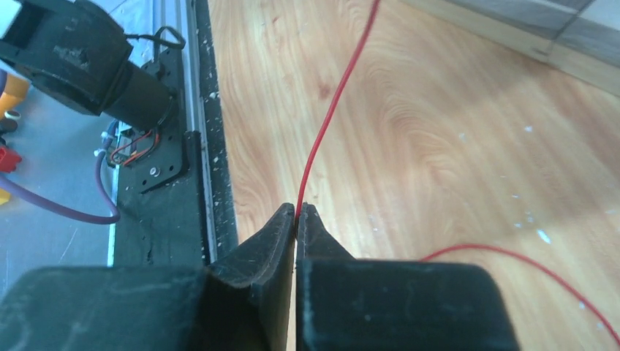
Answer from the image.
**Please tell me the depth of pixel (299,61) as seen from the camera. Reply in plain English.**
It's roughly 31.8 cm from the lens.

**Please tell me the depth of the loose length at (530,260) as seen from the camera. Reply in plain English.**
It's roughly 18.1 cm from the lens.

**Please tell me the depth of pixel (398,84) as seen from the camera. Reply in plain English.**
It's roughly 25.9 cm from the lens.

**Please tell me the depth of pixel (308,156) as seen from the camera. Reply in plain English.**
It's roughly 27.4 cm from the lens.

